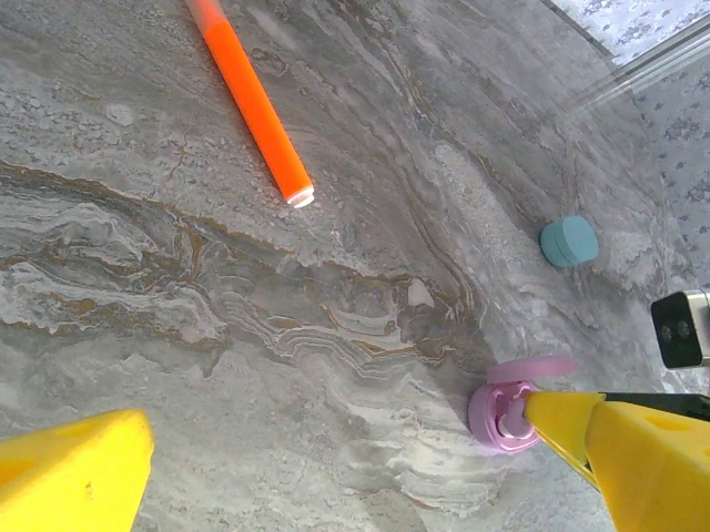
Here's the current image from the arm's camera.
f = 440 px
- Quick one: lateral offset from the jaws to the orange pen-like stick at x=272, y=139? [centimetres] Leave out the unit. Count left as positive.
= 4.7
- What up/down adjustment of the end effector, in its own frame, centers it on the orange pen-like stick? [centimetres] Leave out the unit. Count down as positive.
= -3.6
